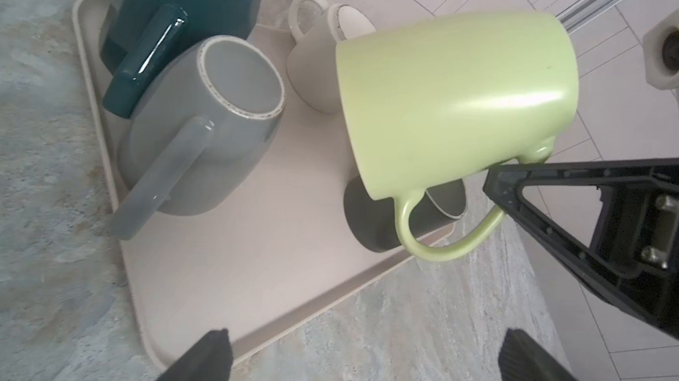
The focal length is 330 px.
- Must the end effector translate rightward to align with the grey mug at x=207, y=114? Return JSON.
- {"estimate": false}
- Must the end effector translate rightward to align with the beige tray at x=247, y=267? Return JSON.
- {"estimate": false}
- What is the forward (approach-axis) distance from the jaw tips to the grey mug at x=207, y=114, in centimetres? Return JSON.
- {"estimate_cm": 9.3}
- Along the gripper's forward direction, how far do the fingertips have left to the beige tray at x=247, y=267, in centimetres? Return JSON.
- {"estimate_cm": 12.2}
